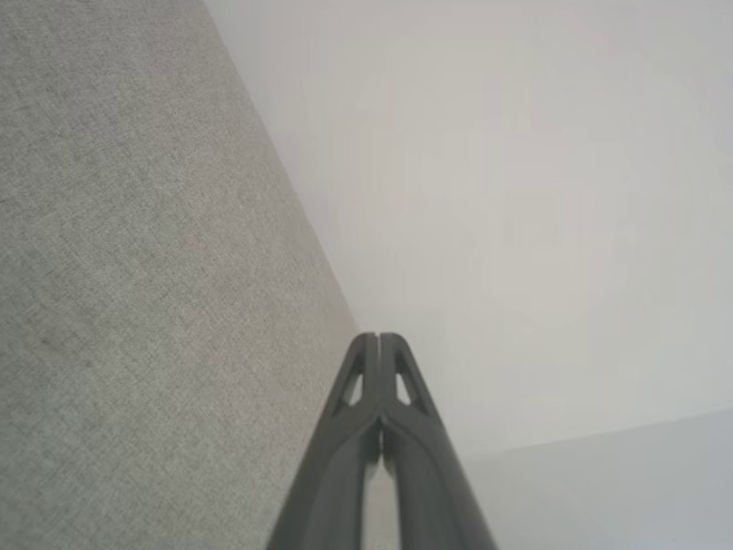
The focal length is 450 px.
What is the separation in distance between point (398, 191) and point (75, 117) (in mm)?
453

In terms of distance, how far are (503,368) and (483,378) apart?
0.136 ft

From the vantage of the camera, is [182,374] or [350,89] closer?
[182,374]

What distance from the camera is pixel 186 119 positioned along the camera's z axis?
26.4cm

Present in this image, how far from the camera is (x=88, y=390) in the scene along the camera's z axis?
0.547ft

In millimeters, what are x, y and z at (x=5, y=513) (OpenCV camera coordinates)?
(-109, 72, 134)

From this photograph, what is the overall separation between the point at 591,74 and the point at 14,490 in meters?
0.596

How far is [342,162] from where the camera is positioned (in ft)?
1.967

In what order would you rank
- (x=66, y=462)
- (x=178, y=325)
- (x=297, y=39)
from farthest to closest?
(x=297, y=39) > (x=178, y=325) > (x=66, y=462)

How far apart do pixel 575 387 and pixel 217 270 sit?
27.08 inches

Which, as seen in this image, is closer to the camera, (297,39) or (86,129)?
(86,129)

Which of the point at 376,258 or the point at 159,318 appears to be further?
the point at 376,258

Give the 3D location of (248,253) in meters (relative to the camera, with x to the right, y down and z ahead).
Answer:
(-0.073, -0.013, 0.278)

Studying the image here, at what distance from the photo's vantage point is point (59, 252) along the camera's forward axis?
0.169m

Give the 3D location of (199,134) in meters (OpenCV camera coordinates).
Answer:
(-0.101, -0.085, 0.271)

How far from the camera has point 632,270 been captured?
614 mm

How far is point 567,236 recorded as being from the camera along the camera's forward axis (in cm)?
60.6

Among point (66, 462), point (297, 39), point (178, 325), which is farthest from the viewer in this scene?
point (297, 39)

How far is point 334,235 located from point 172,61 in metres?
0.403

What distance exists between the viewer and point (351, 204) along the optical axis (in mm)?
630

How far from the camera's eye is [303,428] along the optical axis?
0.276 meters

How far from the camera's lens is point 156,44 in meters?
0.258

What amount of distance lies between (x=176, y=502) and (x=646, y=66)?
59.0 cm
